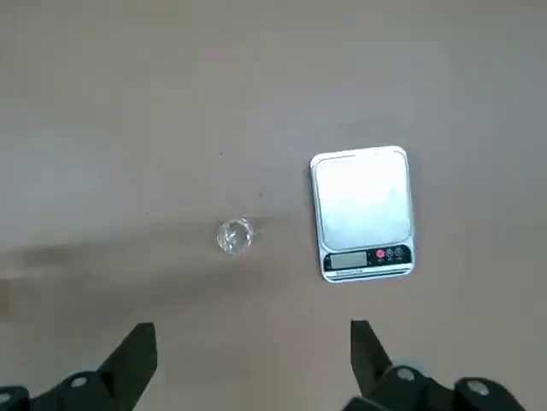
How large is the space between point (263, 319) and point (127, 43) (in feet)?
1.611

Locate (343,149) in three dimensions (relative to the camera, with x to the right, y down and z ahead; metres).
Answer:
(0.108, -0.091, 0.522)

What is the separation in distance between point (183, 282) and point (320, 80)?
1.285 feet

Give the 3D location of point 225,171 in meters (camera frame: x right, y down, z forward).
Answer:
(-0.079, -0.056, 0.529)

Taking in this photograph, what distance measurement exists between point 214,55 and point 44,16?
27.0cm

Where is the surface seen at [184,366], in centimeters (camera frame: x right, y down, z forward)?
(-15.3, 26.8, 55.6)

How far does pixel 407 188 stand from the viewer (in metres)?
0.494

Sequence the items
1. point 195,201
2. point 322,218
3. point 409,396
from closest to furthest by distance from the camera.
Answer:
point 409,396
point 322,218
point 195,201

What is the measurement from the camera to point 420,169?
0.522 metres

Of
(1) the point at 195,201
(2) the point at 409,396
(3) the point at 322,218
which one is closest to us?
(2) the point at 409,396

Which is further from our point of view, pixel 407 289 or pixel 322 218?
pixel 407 289

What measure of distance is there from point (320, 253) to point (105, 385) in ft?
1.426

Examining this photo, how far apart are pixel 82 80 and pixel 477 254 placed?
69.0 centimetres

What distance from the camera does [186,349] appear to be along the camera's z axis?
1.816ft

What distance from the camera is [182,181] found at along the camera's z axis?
53.1cm

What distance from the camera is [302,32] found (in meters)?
0.507

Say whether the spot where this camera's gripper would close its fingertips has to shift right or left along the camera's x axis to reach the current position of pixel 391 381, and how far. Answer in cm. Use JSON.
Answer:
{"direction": "right", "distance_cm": 4.2}

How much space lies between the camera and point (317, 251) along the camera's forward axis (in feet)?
1.764

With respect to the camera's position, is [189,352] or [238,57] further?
[189,352]

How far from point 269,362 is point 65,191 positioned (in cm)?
43.9

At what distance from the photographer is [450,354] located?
1.791 ft

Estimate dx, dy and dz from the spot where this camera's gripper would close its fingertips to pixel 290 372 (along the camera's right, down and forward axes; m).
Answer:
(0.035, 0.224, 0.398)

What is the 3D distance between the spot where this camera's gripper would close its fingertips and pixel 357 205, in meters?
0.372

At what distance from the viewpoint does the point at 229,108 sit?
0.519m

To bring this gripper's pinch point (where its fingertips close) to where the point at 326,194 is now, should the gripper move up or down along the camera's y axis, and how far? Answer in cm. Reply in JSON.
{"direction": "up", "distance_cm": 7.3}

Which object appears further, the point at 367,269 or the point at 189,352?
the point at 189,352

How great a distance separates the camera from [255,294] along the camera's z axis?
54.4 centimetres
